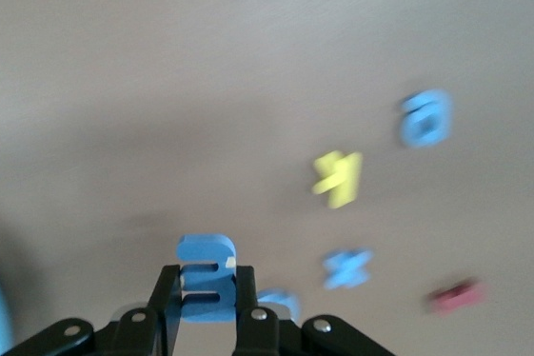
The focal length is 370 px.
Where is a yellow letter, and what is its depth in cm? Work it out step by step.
Pixel: (337, 177)
Edges: (333, 209), (338, 152)
Apparent size = sqrt((338 - 333)^2 + (209 - 152)^2) = 57 px
Physical size: about 4.0 cm
Depth = focal length * physical size / apparent size = 370 * 4.0 / 57 = 26.0 cm
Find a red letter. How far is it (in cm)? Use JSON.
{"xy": [452, 295], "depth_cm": 26.4}
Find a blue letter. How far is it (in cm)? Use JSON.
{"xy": [207, 275], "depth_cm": 14.8}
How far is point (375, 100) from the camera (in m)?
0.236
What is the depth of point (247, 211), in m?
0.248
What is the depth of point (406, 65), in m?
0.232
